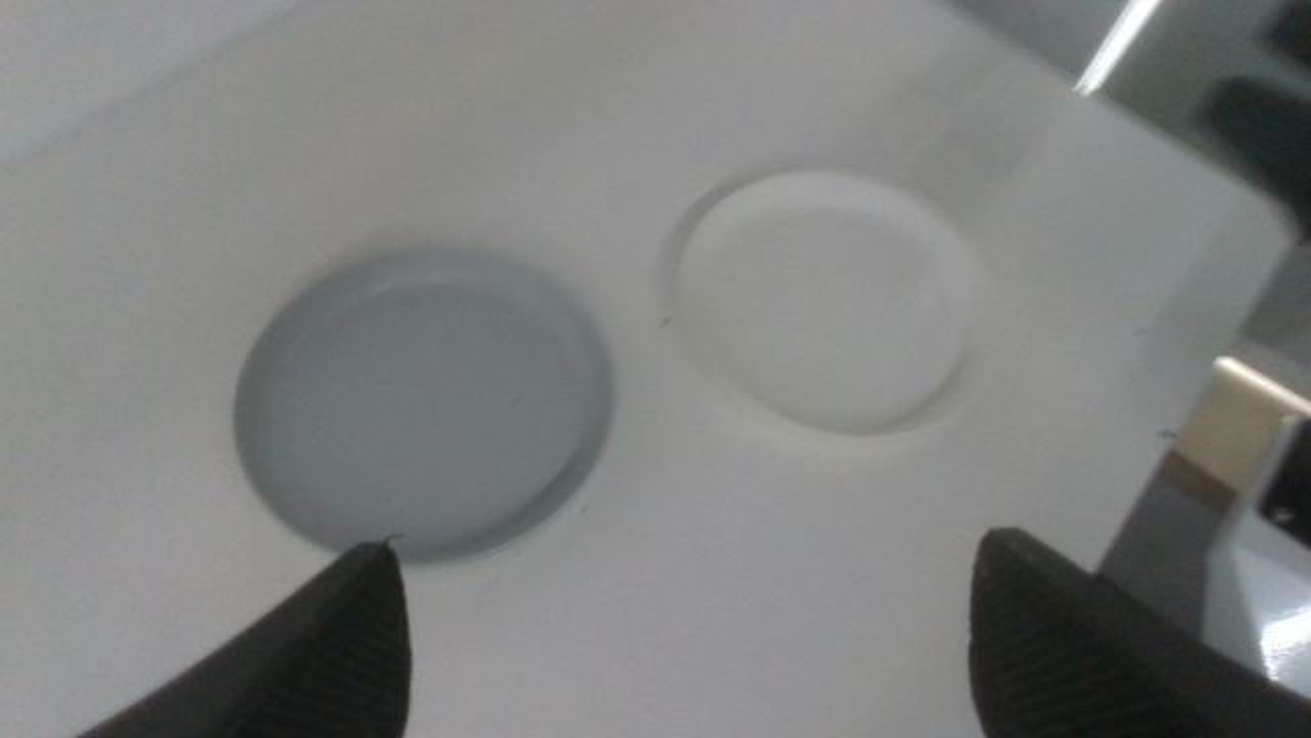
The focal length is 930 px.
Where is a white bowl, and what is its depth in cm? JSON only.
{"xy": [830, 300], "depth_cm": 56.1}
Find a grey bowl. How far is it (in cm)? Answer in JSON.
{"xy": [425, 402], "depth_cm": 49.8}
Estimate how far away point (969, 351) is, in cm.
55.1
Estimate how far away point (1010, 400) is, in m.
0.540
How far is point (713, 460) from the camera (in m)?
0.497
